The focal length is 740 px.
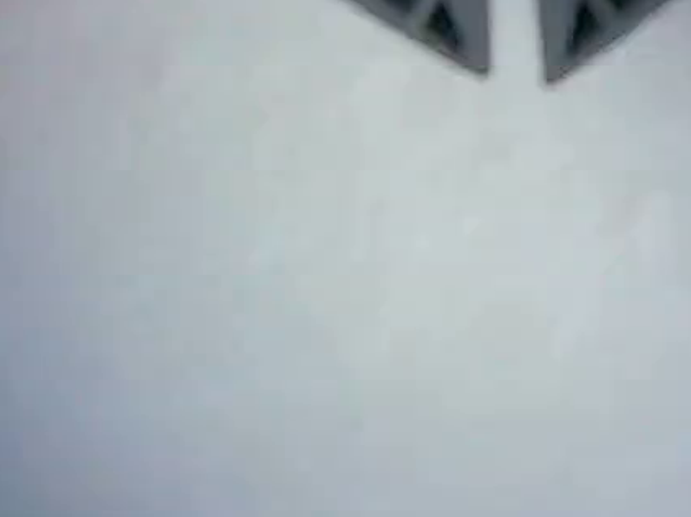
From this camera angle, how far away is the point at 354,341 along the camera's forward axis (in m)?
0.18

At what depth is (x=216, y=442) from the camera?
17.0 cm

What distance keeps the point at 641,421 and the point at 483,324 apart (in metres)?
0.04

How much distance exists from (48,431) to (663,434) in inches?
5.49

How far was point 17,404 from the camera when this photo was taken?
169mm

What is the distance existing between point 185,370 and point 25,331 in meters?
0.04

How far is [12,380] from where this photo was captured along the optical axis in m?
0.17

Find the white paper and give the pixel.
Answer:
(254, 368)

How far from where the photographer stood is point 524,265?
0.629ft

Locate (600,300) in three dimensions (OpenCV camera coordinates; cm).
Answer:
(6.1, 1.0, 19.0)

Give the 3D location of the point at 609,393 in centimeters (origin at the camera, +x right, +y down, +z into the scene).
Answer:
(6.0, 3.1, 18.2)

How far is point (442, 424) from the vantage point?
17.6 cm

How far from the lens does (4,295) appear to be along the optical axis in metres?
0.18

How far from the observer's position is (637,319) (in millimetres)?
189

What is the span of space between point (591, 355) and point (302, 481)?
0.07 m
